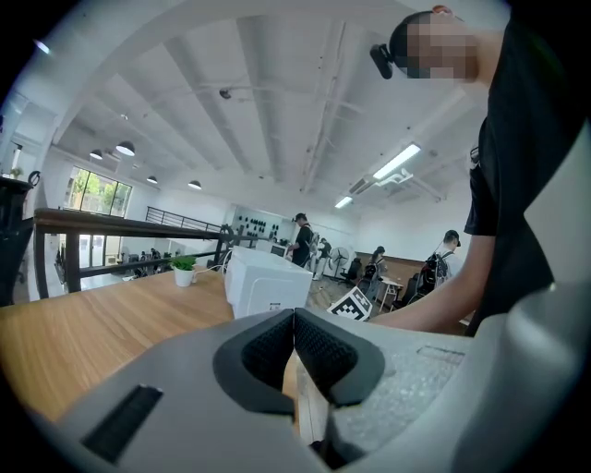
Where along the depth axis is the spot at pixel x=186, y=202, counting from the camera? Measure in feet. Around 17.3 feet
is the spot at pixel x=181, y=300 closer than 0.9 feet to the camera Nope
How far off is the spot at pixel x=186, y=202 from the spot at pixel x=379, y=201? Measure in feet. Around 25.5 feet
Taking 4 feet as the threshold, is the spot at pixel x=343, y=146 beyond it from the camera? Yep
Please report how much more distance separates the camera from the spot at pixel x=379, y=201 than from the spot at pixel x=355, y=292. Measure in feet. Around 13.1 feet
